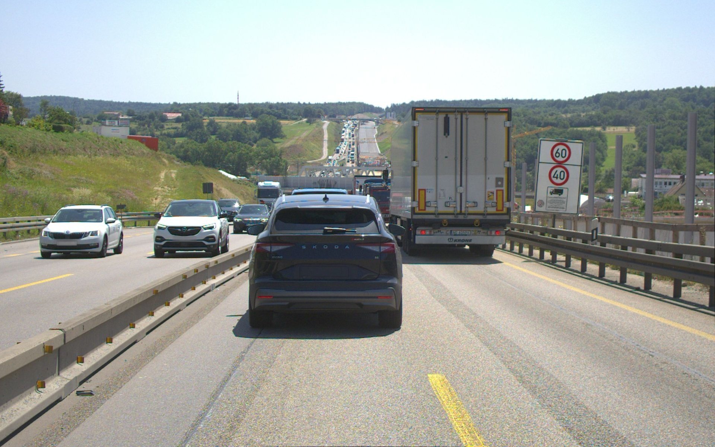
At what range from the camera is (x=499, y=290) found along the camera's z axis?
22.2 meters

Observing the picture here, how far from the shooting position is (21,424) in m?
8.08

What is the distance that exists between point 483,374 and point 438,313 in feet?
19.8

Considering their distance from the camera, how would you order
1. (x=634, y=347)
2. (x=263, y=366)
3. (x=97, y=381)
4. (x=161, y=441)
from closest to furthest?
(x=161, y=441), (x=97, y=381), (x=263, y=366), (x=634, y=347)

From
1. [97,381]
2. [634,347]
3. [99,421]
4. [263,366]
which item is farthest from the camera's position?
[634,347]

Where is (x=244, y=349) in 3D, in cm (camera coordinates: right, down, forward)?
(-114, 133, 1311)

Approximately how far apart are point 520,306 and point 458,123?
14.6 meters

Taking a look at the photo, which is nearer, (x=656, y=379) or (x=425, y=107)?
(x=656, y=379)

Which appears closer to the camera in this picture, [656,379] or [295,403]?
[295,403]

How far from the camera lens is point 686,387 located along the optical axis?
1064 centimetres

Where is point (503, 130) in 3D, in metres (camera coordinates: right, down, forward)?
(3.83, -2.26, 32.89)

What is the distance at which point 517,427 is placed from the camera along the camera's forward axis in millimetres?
8688

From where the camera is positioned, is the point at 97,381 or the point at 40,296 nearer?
the point at 97,381

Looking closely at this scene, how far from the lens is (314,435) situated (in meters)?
8.39

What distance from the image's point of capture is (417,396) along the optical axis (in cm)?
1009

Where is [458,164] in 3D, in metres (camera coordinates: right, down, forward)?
(2.66, -1.40, 32.91)

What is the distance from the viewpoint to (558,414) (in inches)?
368

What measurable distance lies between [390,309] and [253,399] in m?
4.34

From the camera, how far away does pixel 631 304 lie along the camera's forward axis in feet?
63.7

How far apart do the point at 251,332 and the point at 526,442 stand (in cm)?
707

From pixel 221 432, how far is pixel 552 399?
2859 millimetres

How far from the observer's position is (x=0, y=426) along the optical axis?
7510 mm

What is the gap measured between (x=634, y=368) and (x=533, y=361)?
980 millimetres
